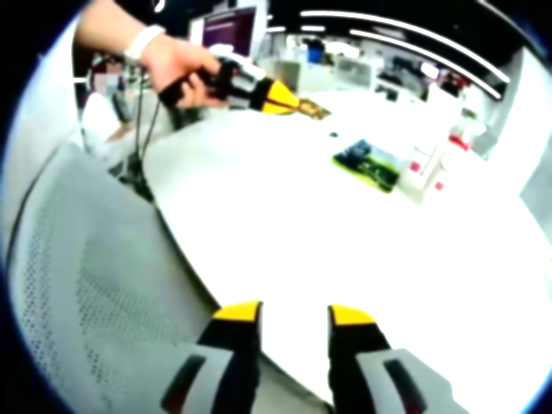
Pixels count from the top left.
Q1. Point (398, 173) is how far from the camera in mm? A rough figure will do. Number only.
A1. 296

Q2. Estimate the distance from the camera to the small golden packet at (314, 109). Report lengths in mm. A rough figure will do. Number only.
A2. 254

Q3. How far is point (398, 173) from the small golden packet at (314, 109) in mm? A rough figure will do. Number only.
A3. 193

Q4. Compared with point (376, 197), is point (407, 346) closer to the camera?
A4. yes

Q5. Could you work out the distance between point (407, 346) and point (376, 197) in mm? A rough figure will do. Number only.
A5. 209

